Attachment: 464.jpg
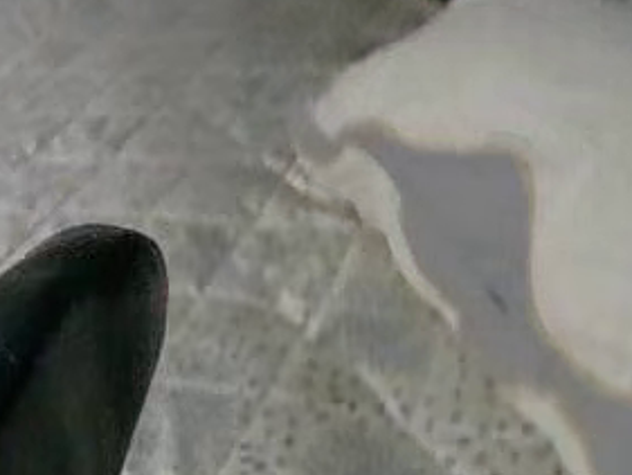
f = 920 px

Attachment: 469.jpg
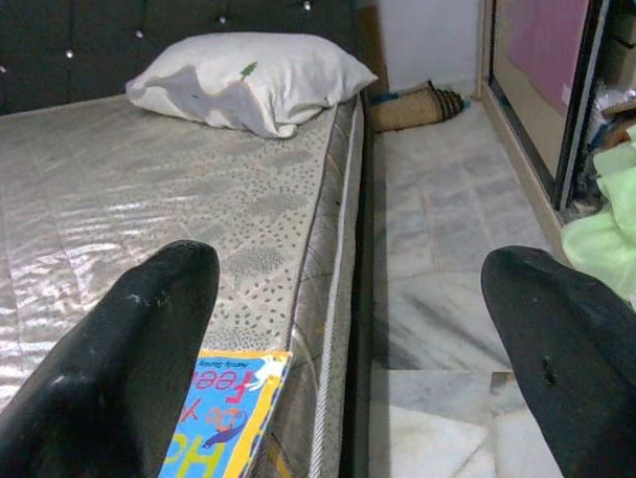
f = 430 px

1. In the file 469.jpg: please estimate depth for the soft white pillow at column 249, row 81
36.8 inches
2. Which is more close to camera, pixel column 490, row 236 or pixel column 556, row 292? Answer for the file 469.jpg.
pixel column 556, row 292
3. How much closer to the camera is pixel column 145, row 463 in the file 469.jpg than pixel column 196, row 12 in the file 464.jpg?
42.4 inches
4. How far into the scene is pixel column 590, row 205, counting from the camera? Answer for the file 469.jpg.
35.9 inches
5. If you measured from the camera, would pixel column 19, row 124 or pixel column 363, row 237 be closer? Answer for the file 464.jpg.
pixel column 363, row 237
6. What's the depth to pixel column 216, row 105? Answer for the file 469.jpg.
40.2 inches
